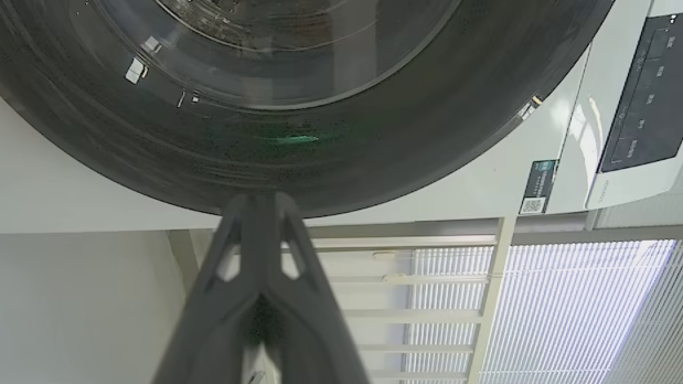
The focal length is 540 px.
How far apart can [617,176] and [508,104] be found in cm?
18.4

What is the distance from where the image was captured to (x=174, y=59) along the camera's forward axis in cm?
43.1

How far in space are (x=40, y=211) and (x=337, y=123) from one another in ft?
1.029

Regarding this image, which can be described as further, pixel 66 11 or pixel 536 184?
pixel 536 184

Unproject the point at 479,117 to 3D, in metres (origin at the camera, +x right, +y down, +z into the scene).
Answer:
(0.103, -0.057, 0.425)

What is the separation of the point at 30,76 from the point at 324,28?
0.229 meters

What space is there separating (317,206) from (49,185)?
260 mm

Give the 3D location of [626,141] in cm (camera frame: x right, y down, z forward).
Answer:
(24.8, -4.6, 51.2)

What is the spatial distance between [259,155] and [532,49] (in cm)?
21.7

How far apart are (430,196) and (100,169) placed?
0.296 metres

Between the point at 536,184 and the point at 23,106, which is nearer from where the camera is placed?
the point at 23,106

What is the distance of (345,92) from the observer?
42.9cm

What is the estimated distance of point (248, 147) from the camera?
17.17 inches

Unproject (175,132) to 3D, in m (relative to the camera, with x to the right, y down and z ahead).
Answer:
(-0.133, -0.046, 0.423)

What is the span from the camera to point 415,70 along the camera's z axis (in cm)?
41.6

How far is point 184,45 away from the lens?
0.428 metres

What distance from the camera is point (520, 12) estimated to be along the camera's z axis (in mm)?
382

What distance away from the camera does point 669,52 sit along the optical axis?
0.456 meters

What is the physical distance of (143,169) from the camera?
42.7 centimetres

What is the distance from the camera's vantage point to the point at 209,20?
1.375 ft
